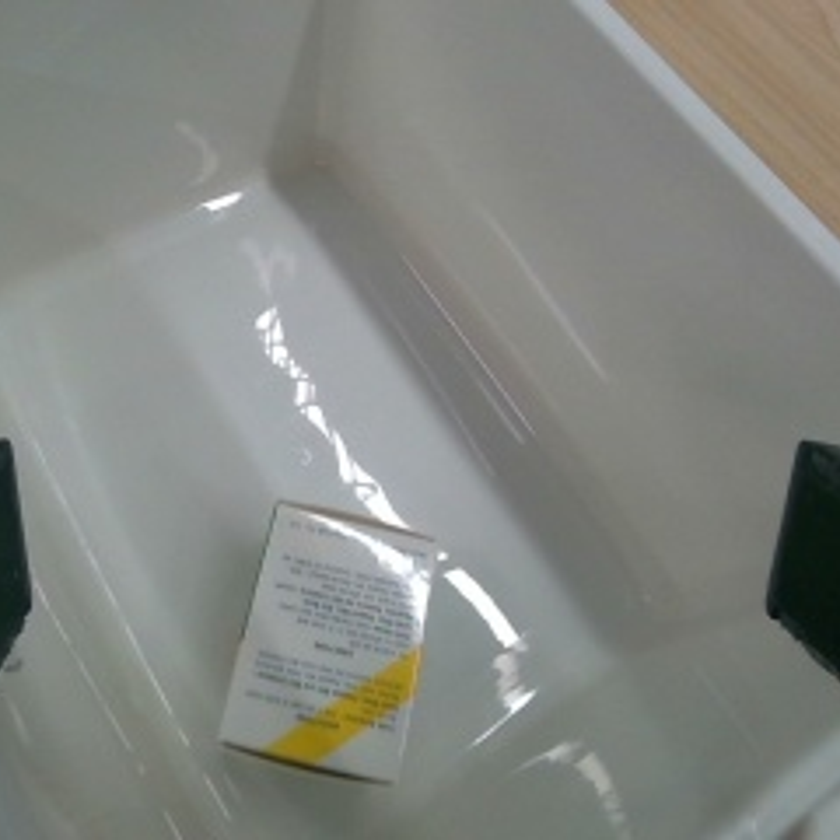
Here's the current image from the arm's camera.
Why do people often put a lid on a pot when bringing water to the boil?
The lid traps heat and steam, so the water boils faster and uses less energy.
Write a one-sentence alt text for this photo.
A small printed carton lies in a glossy white plastic bin, with dark gripper fingers at either side of the view.
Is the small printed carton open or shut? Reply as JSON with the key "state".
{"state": "shut"}
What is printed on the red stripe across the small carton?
The stripe is yellow, not red; it has dark text on it.
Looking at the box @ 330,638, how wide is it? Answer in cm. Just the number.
4.5
